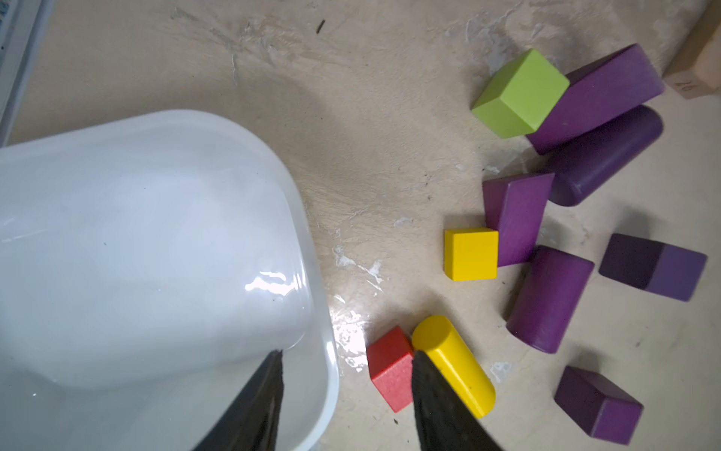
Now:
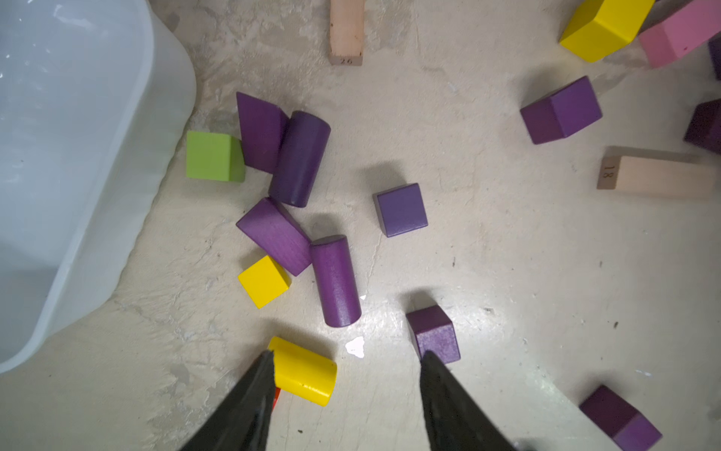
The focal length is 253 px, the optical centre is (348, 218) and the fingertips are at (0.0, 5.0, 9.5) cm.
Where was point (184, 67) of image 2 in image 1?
out of view
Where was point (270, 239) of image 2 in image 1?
[512, 218]
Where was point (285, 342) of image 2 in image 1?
[455, 330]
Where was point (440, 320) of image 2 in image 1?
[626, 396]
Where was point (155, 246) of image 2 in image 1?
[369, 146]
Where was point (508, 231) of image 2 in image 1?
[701, 343]
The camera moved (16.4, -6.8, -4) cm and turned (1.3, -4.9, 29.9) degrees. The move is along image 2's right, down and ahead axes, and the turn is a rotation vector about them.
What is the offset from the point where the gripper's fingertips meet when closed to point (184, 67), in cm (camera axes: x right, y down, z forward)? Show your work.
Match in image 1: out of view, so can't triangulate
Estimated depth ≈ 17.1 cm
Right of the camera ≈ -11.1 cm
Down from the camera ≈ -9.6 cm
From the fingertips = (right, down, depth) − fingertips = (-11.1, -9.6, 17.1) − (0.0, 5.0, 9.5) = (-11.1, -14.6, 7.6) cm
Between the fingers? no
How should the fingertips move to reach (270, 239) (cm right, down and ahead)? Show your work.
Match in image 1: (512, 218)
Lens distortion: small
With the camera's turn undone = (512, 218) rotated by (-1.3, 4.9, -29.9) degrees = (521, 132)
Shift in x = 521 − 270 = 251 px
Pixels from centre = 521 − 348 = 173 px
Depth = (focal length × move right − pixels from centre × move ahead) ÷ shift = (253 × 16.4 − 173 × (-4)) ÷ 251 = (4149.2 − (-692)) ÷ 251 = 4841.2 ÷ 251 = 19.3 cm
Right of the camera = (x − centre x) × depth ÷ focal length = (270 − 348) × 19.3 ÷ 253 = -6.0 cm
Down from the camera = (y − centre y) × depth ÷ focal length = (239 − 218) × 19.3 ÷ 253 = 1.6 cm
From the fingertips = (right, down, depth) − fingertips = (-6.0, 1.6, 19.3) − (0.0, 5.0, 9.5) = (-6.0, -3.4, 9.8) cm
Between the fingers? no
